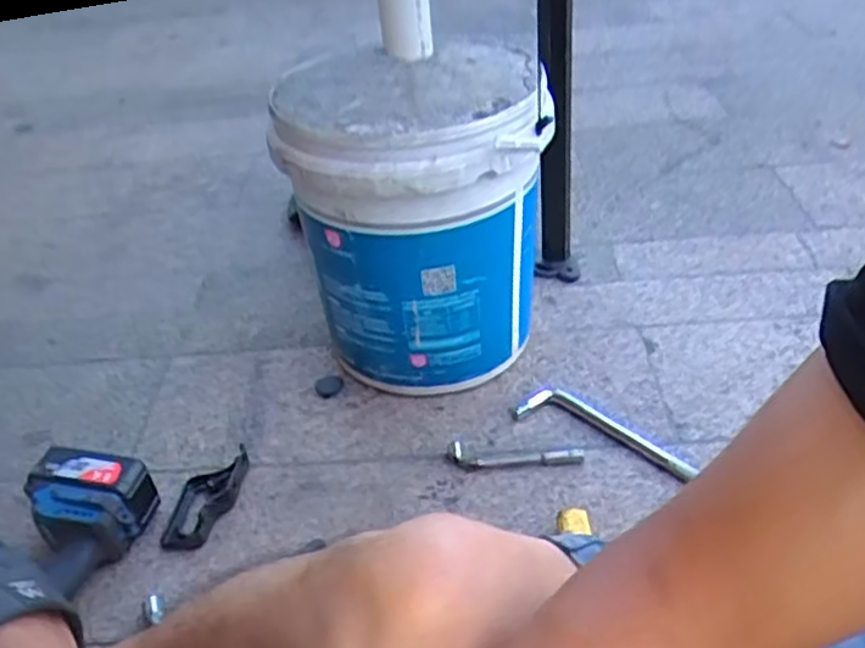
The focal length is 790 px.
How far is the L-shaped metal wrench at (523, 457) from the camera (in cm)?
82.1
